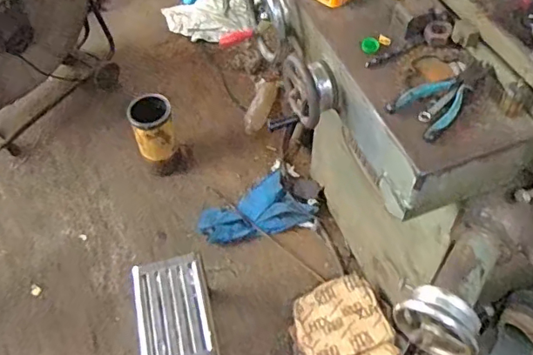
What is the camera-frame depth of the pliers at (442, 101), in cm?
88.1
